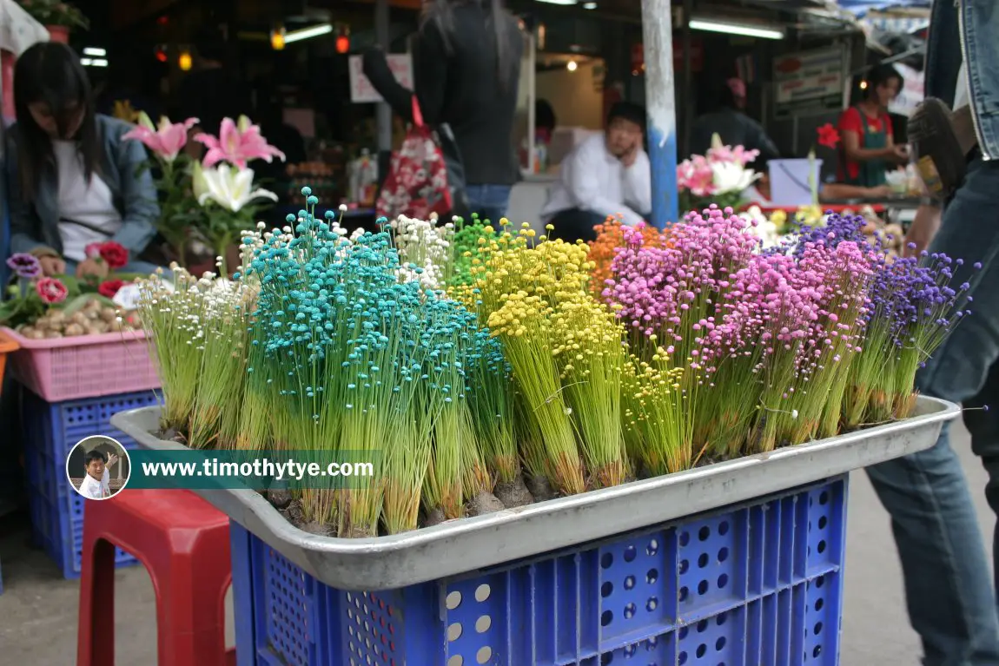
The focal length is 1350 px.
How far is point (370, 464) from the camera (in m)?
1.11
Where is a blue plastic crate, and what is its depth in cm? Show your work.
Position in the image: (51, 468)
Opposite edges: (63, 574), (77, 400)
Apparent size = sqrt((77 - 63)**2 + (574 - 400)**2) = 175 px
Physical size ~ 27.9 cm
Depth = focal length * physical size / apparent size = 1350 * 27.9 / 175 = 215.2 cm
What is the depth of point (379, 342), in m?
1.14
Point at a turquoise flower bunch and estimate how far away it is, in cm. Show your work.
Position in the image: (367, 373)
Opposite edges: (292, 218), (445, 514)
Apparent size = sqrt((445 - 292)**2 + (514 - 218)**2) = 333 px
Physical size ~ 28.6 cm
Depth = focal length * physical size / apparent size = 1350 * 28.6 / 333 = 115.9 cm
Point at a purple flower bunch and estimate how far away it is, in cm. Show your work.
Position in the image: (905, 332)
Opposite edges: (867, 421), (937, 253)
Apparent size = sqrt((937 - 867)**2 + (421 - 253)**2) = 182 px
Physical size ~ 19.0 cm
Depth = focal length * physical size / apparent size = 1350 * 19.0 / 182 = 140.9 cm
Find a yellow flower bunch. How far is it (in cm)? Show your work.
Position in the image: (539, 391)
Opposite edges: (514, 294), (565, 492)
Apparent size = sqrt((565 - 514)**2 + (492 - 294)**2) = 204 px
Physical size ~ 18.2 cm
Depth = focal length * physical size / apparent size = 1350 * 18.2 / 204 = 120.4 cm
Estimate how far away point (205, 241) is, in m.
2.58
